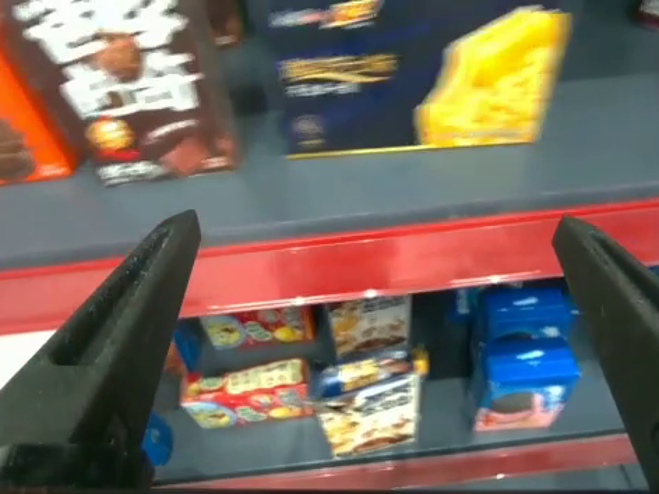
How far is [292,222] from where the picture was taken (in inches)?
10.38

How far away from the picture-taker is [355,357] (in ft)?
1.560

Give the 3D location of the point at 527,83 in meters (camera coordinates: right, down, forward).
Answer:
(0.114, -0.095, 0.267)

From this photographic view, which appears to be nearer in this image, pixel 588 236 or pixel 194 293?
pixel 588 236

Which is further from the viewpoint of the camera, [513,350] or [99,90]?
[513,350]

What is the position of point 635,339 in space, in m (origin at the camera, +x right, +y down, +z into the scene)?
(0.059, 0.018, 0.087)

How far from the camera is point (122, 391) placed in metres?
0.079

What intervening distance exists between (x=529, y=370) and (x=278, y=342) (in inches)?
12.66

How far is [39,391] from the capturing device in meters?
0.070

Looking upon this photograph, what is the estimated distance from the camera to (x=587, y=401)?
1.897 ft

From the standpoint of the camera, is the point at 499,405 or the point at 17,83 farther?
the point at 499,405

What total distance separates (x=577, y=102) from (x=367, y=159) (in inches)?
6.37

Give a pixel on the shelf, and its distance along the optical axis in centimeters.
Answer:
(648, 151), 28.6 centimeters

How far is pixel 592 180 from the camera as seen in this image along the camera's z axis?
0.271 m

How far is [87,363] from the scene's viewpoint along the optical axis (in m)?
0.078

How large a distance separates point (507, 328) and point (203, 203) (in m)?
0.399

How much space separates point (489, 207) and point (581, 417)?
44.3 cm

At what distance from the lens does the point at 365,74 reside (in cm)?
26.1
